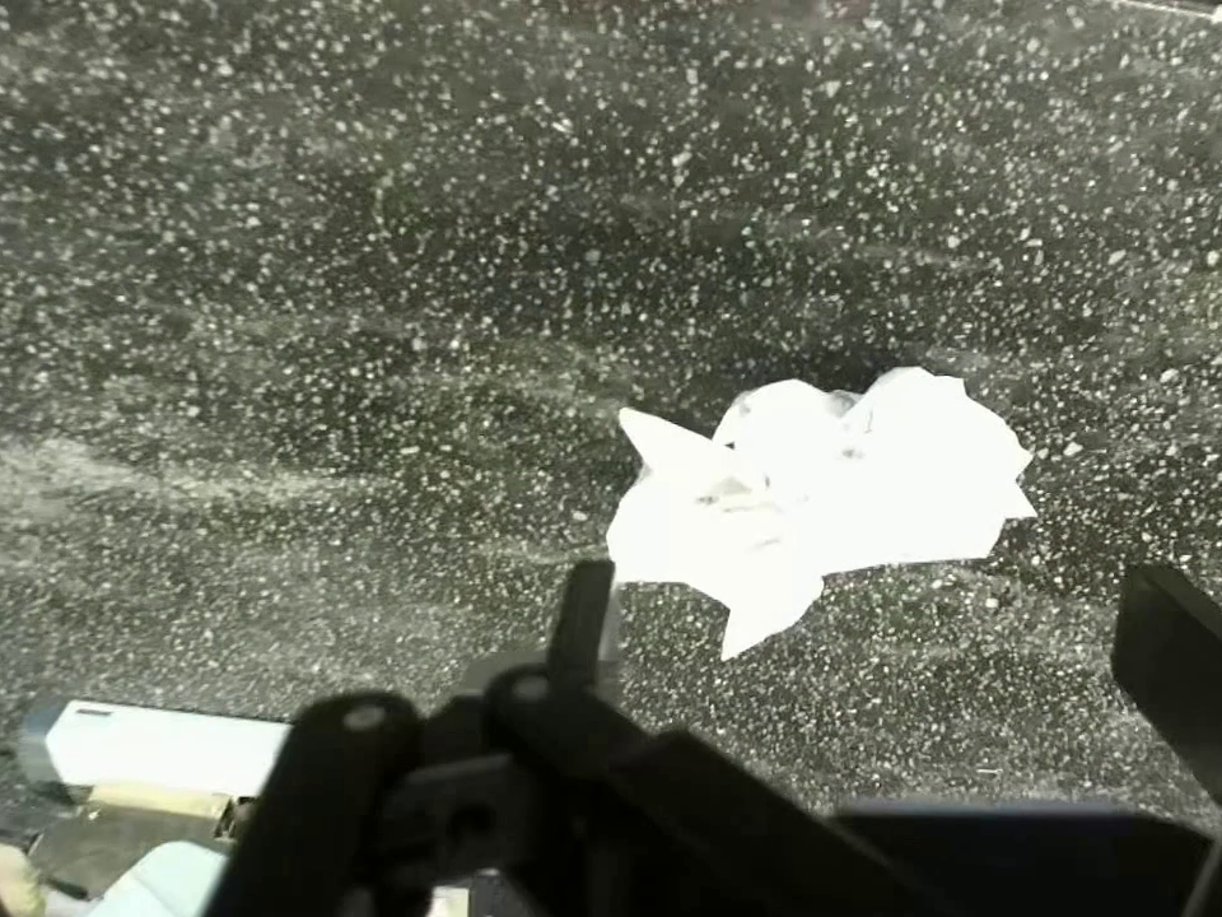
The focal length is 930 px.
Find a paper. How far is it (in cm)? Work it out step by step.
Pixel: (892, 490)
Endpoints: (608, 545), (1021, 474)
Span in the image = √((1021 − 608)² + (545 − 474)²) = 419 px
True span ≈ 13.3 cm
Depth = focal length × true span / span in the image = 930 × 13.3 / 419 = 29.5 cm
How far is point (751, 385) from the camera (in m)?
0.303
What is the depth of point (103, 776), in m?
0.412
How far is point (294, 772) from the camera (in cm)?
9.7
